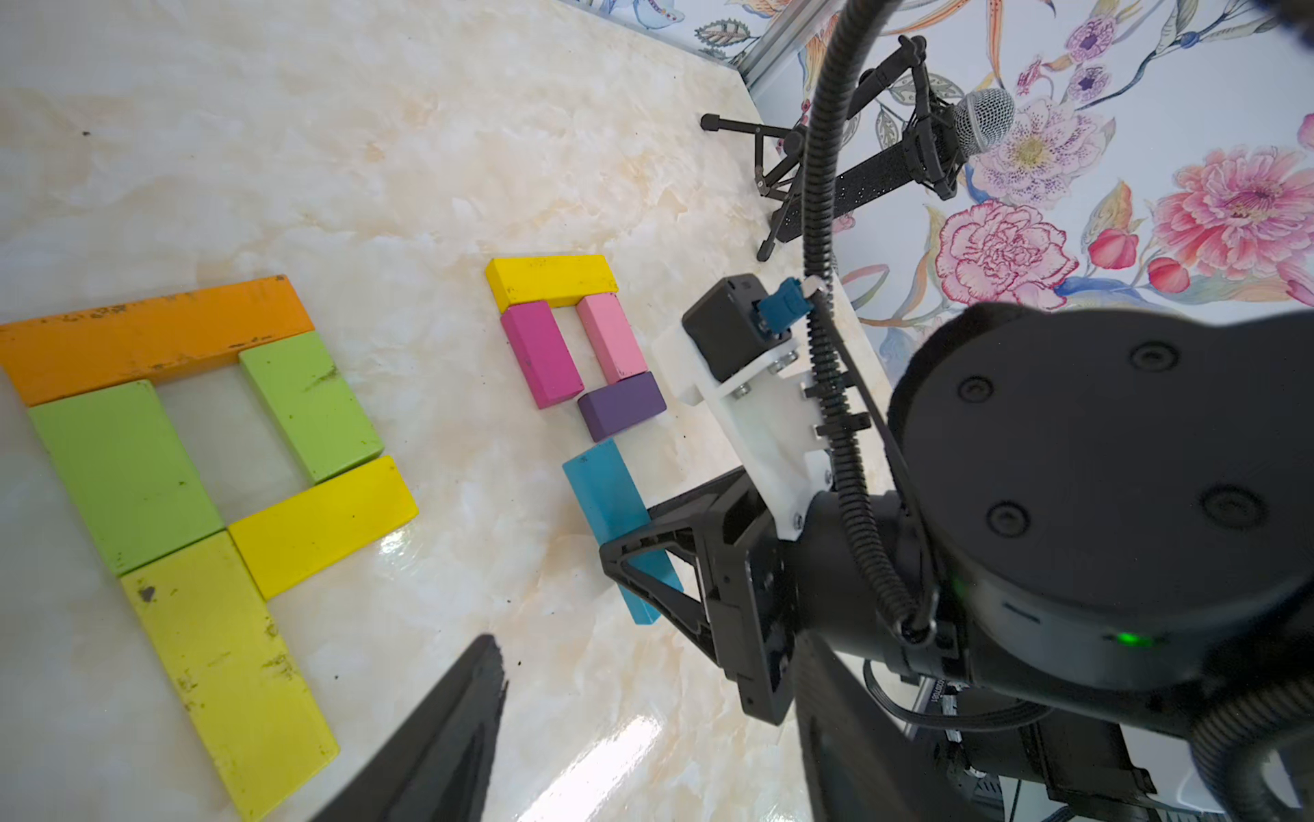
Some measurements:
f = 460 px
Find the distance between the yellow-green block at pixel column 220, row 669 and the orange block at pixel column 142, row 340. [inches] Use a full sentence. In the real scene, the yellow-green block at pixel column 220, row 669 and the orange block at pixel column 142, row 340 are separated by 4.6 in, point to point.
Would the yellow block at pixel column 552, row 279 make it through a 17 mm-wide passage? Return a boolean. false
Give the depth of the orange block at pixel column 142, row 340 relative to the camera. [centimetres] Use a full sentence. Relative to the camera, the orange block at pixel column 142, row 340 sits at a depth of 17.2 cm.
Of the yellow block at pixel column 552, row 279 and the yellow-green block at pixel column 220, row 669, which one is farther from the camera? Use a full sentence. Of the two, the yellow-green block at pixel column 220, row 669 and the yellow block at pixel column 552, row 279, the farther is the yellow block.
